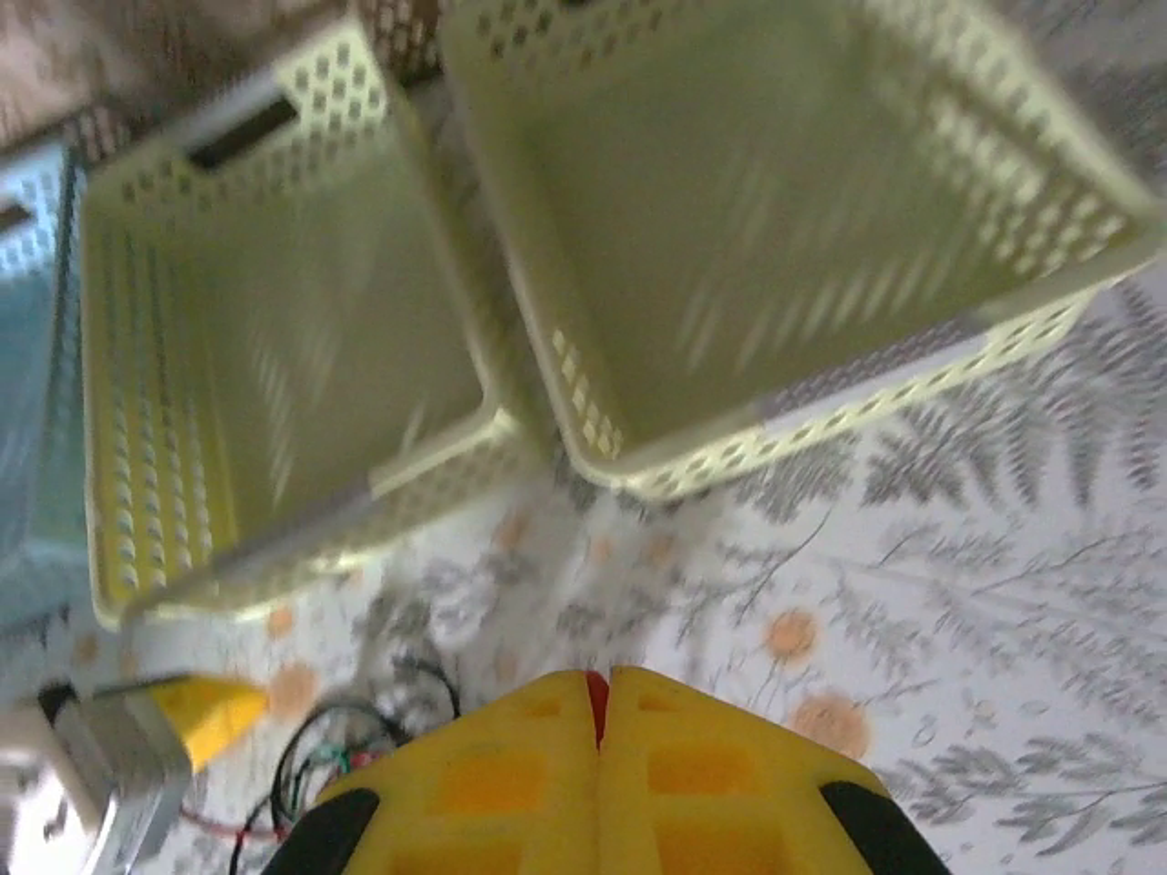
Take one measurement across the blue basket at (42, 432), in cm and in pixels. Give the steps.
Physical size ~ 30.0 cm
Opposite edges: (43, 143), (43, 611)
Size in the image = 611 - 143 = 468 px
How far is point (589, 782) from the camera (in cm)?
6.4
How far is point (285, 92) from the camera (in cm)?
42.4
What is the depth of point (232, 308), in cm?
46.9
